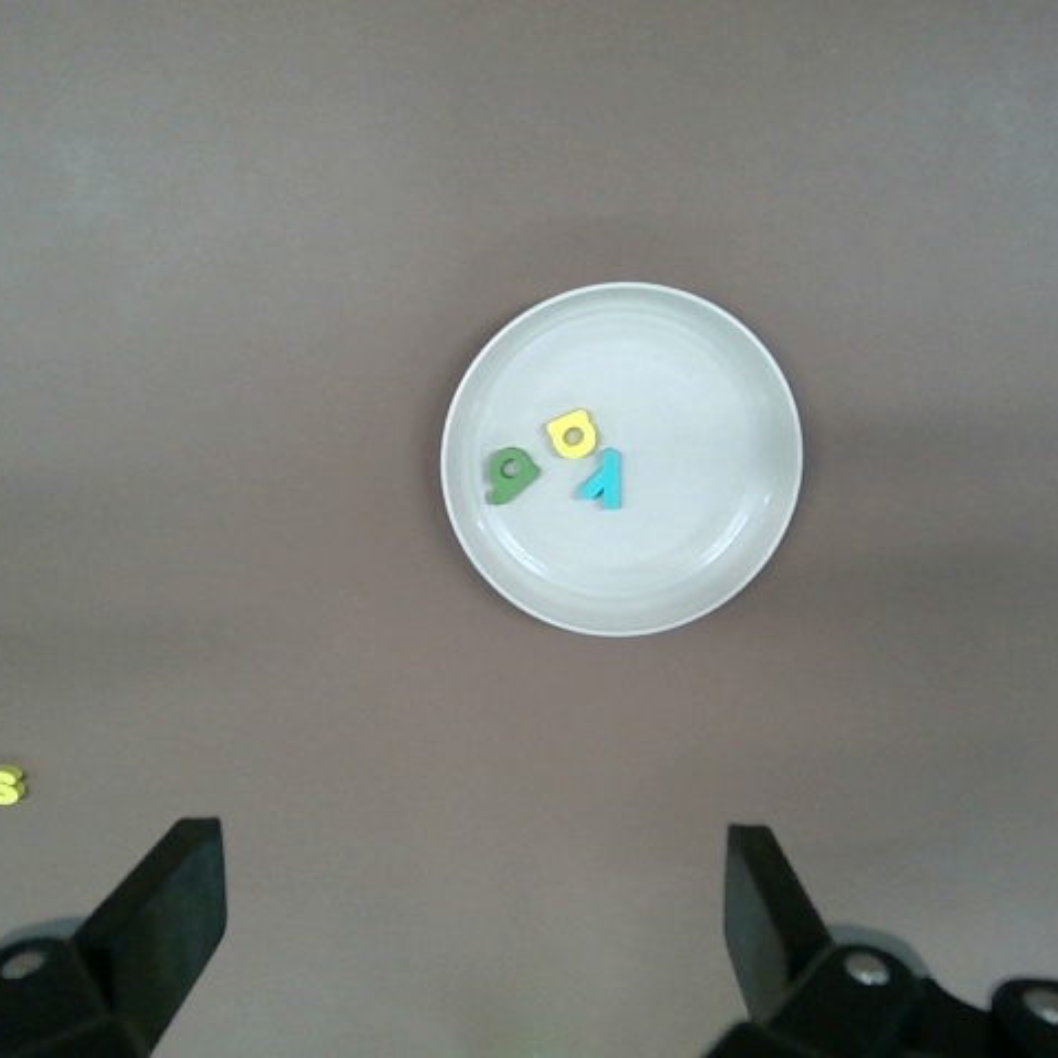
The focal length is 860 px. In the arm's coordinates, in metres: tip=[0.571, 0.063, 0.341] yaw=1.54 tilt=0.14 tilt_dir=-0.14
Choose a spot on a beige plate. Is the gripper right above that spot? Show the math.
Beige plate: pixel (713, 532)
Going straight down, the gripper lands at: (522, 489)
Offset right in the picture ≈ 0.110 m
Offset up in the picture ≈ -0.027 m
Picture right, in the arm's axes = (cos(yaw), sin(yaw)) = (cos(1.54), sin(1.54)) = (0.031, 1.000)
Picture up, in the arm's axes = (-sin(yaw), cos(yaw)) = (-1.000, 0.031)
Move = offset right * picture right + offset up * picture up = 0.110 * (0.031, 1.000) + (-0.027) * (-1.000, 0.031) = (0.030, 0.109) m
Target = tip + move = (0.571, 0.063) + (0.030, 0.109) = (0.601, 0.172) m
Length of the move = sqrt(0.030^2 + 0.109^2) = 0.113 m
Lined up (within 0.02 m)? 0.113 >= 0.02, so no
